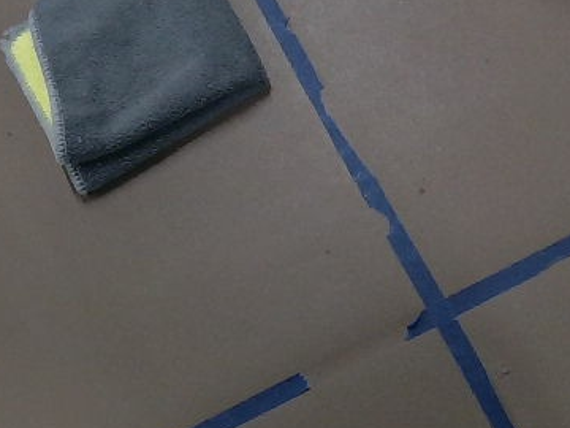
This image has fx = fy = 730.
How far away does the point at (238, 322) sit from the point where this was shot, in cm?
36.6 cm
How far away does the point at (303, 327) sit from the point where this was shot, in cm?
35.9 cm
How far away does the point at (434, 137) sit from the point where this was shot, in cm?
37.4 cm
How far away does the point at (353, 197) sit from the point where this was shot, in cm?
37.3 cm
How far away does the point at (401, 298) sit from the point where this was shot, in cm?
35.4 cm
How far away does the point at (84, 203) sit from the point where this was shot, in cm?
40.3 cm
